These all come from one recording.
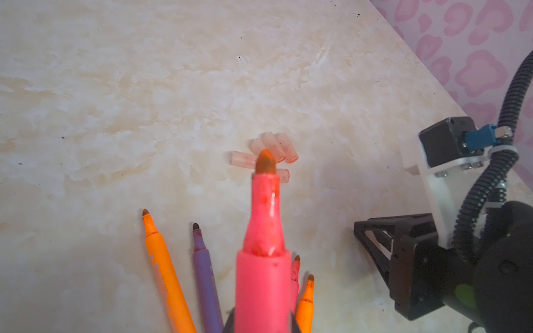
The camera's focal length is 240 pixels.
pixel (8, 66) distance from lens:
24.7 cm.
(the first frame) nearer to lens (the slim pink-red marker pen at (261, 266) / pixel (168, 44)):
The slim pink-red marker pen at (261, 266).
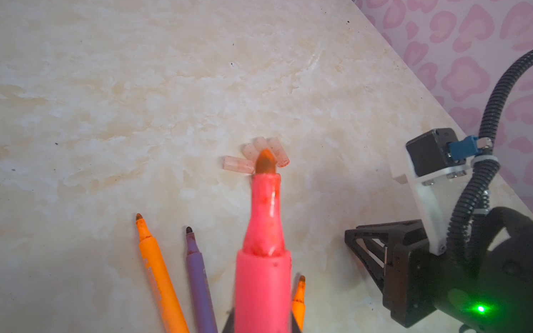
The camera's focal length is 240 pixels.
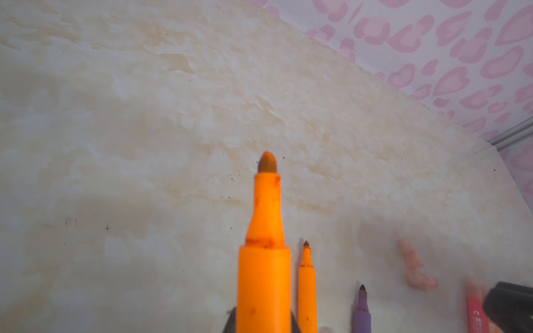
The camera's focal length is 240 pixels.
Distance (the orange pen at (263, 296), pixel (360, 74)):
53.2 cm.
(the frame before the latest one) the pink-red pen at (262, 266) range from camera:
6.3 cm.
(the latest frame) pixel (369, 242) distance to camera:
28.8 cm.
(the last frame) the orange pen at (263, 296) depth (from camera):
6.2 cm.
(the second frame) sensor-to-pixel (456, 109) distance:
59.9 cm.
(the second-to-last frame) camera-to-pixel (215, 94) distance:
33.9 cm.
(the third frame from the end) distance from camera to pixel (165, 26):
35.5 cm.
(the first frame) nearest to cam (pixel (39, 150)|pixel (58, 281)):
Pixel (58, 281).
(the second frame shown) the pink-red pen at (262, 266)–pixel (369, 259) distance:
23.5 cm.
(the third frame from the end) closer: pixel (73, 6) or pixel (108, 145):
Pixel (108, 145).
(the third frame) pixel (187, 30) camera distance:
32.3 cm.
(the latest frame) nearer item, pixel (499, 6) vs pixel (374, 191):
Pixel (374, 191).
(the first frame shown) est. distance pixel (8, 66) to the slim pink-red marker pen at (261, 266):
34.6 cm.
